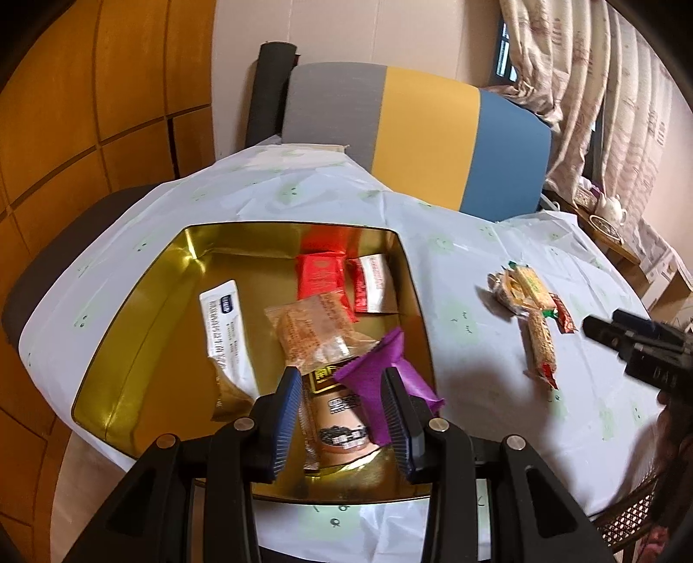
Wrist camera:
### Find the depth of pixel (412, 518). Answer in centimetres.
I'd estimate 14.2 centimetres.

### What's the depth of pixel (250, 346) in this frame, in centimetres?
It's 23.7 centimetres away.

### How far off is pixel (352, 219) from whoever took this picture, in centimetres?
That's 40.7 centimetres.

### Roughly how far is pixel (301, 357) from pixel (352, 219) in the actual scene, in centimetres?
They're about 27.8 centimetres apart.

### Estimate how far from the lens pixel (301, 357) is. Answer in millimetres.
I'd say 193 millimetres.

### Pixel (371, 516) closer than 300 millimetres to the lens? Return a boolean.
true

